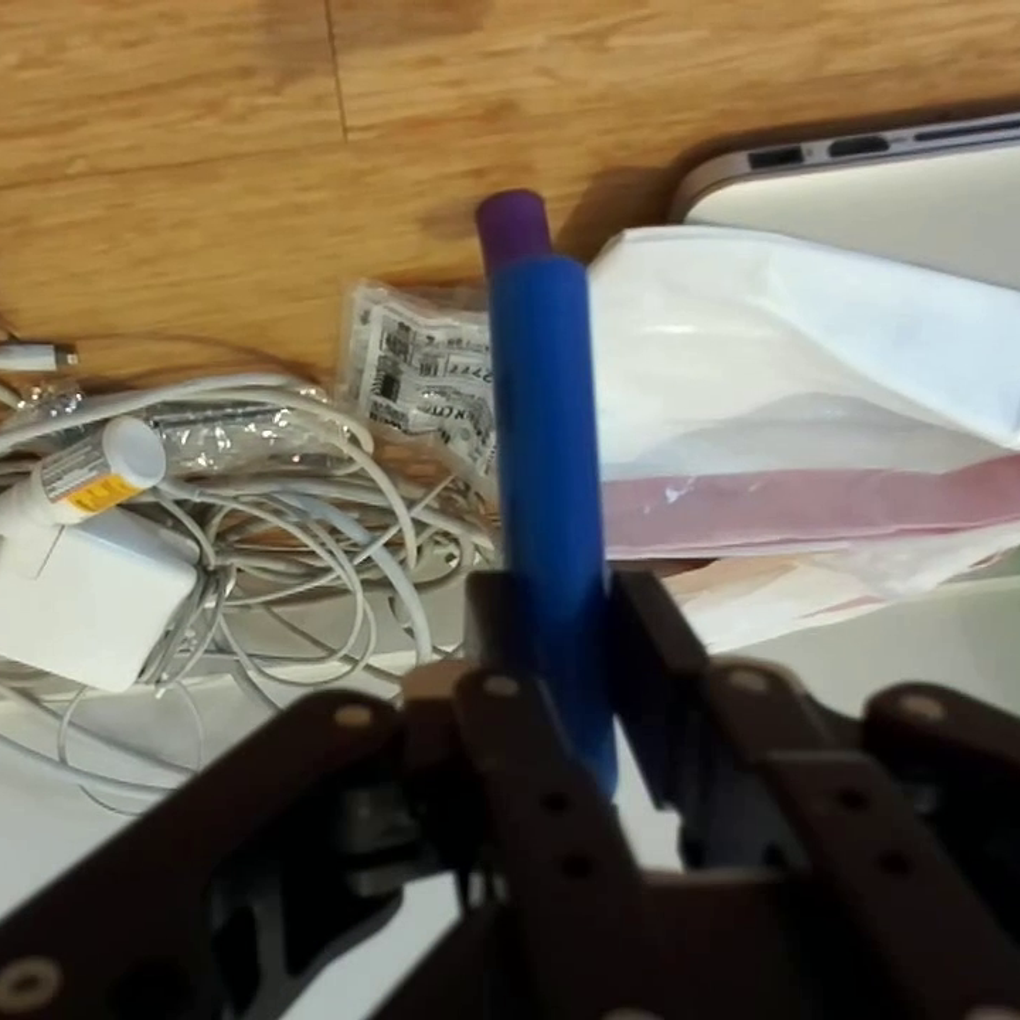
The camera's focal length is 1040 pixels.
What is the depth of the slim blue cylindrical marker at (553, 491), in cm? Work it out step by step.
True span ≈ 1.6 cm
Edges: (499, 496), (599, 488)
Apparent span = √((599 − 499)² + (496 − 488)²) = 100 px
Depth = focal length × true span / apparent span = 1040 × 1.6 / 100 = 16.6 cm
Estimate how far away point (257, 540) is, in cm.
40.8
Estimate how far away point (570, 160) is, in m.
0.252
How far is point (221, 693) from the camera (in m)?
0.518
